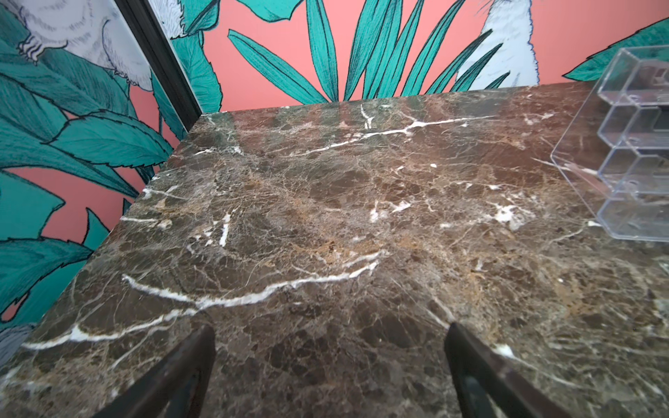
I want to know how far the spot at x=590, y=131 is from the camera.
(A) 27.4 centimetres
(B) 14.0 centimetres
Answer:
A
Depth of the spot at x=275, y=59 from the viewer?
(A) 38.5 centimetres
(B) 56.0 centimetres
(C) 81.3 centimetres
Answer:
A
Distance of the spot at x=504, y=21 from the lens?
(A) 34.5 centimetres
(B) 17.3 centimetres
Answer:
A
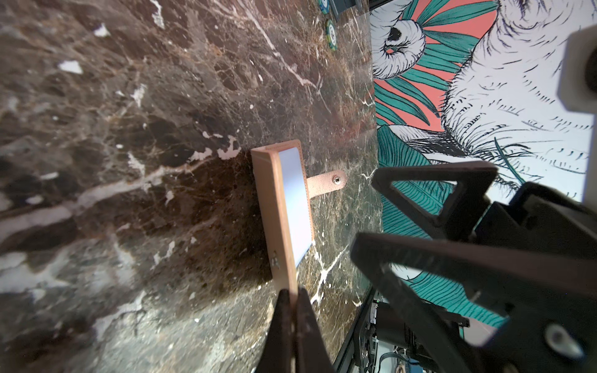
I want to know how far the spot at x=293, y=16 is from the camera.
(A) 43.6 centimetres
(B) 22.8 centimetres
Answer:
B
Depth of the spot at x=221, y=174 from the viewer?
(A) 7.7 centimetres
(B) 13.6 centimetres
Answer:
B
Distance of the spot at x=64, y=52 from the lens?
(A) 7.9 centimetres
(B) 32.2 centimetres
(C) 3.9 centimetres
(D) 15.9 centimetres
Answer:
A
